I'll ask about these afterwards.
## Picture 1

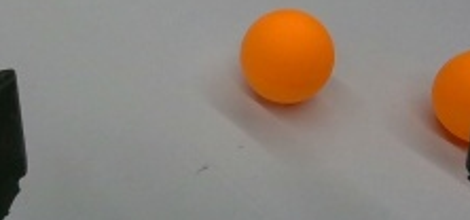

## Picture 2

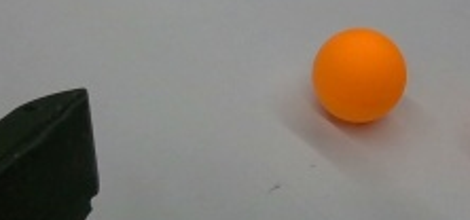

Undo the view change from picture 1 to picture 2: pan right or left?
right
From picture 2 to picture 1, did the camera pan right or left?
right
